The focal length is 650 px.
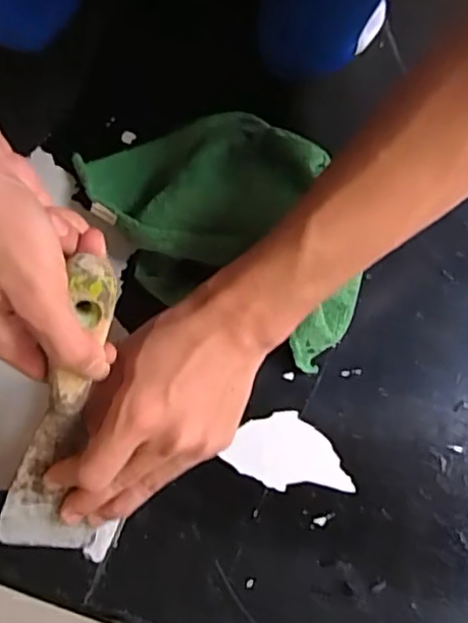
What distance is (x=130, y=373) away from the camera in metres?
0.348

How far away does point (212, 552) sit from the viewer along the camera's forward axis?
0.424m

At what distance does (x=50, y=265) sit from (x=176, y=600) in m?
0.243

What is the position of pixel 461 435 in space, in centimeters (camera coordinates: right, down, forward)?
(15.4, 8.4, 45.7)

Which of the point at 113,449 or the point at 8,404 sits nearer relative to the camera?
the point at 113,449

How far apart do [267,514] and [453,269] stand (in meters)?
0.227

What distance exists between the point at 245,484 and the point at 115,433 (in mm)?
136

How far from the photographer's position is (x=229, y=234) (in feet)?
1.383

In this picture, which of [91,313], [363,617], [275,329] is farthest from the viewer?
[363,617]

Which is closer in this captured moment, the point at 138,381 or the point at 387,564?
the point at 138,381

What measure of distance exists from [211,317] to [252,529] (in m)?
0.157

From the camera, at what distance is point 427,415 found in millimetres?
460

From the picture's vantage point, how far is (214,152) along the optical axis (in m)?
0.448

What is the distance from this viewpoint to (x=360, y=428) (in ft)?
1.476

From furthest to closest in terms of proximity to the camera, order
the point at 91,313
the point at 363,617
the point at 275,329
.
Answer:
the point at 363,617, the point at 275,329, the point at 91,313

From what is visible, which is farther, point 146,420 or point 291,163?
point 291,163

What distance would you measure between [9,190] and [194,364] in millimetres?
133

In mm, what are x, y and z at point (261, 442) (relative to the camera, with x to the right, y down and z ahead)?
(17, 88, 444)

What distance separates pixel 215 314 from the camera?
361 millimetres

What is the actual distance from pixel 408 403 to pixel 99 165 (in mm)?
287

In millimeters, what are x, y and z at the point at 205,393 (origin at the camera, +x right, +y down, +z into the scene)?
(-17, 44, 354)

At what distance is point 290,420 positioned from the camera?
45.0 centimetres

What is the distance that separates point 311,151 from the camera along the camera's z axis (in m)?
0.455
